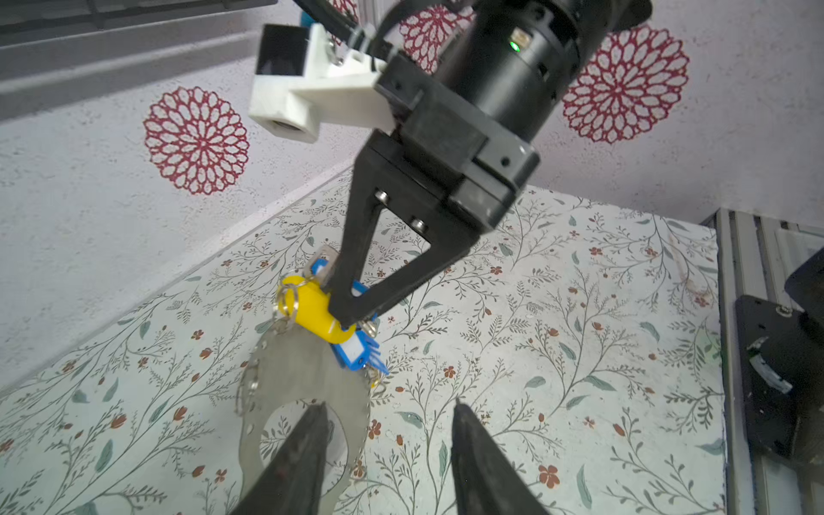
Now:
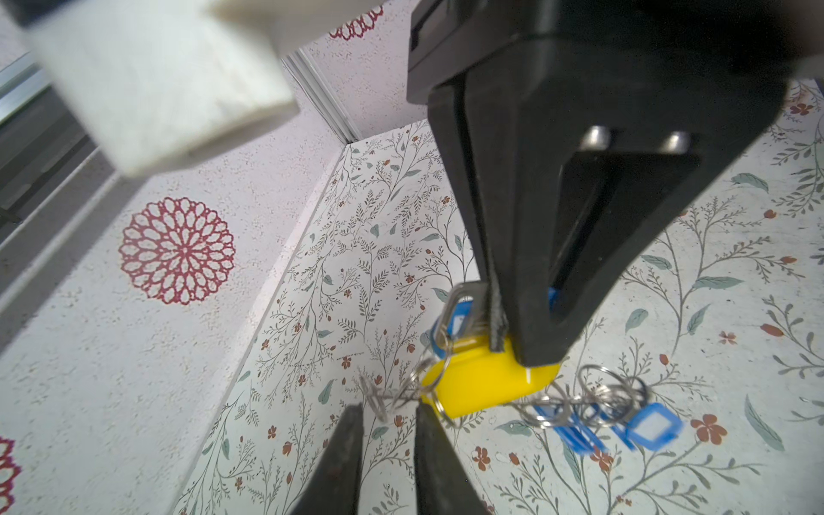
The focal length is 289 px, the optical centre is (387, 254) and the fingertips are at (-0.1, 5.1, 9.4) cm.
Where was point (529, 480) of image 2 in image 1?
[403, 460]
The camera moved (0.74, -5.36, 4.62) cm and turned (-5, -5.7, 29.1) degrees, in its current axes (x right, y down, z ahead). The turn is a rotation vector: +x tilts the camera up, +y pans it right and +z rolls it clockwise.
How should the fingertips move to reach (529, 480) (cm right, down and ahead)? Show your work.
Same point in image 1: (403, 460)
Lens distortion: small
Corrected for the turn = (403, 460) rotated by (5, 5.7, -29.1) degrees = (519, 391)
Shift in y = 391 − 480 = -89 px
Pixels from centre = 391 − 254 = 137 px
Depth = (focal length × move down − pixels from centre × move ahead) ÷ shift = (289 × (-5.36) − 137 × 4.62) ÷ (-89) = (-1549.04 − 632.94) ÷ (-89) = -2181.98 ÷ (-89) = 24.5 cm
Right of the camera ≈ 12.1 cm
Down from the camera ≈ 18.0 cm
From the fingertips = (right, down, depth) − fingertips = (12.1, 18.0, 24.5) − (-0.1, 5.1, 9.4) = (12.2, 12.9, 15.1) cm
Would the fingertips close on that exact spot? no
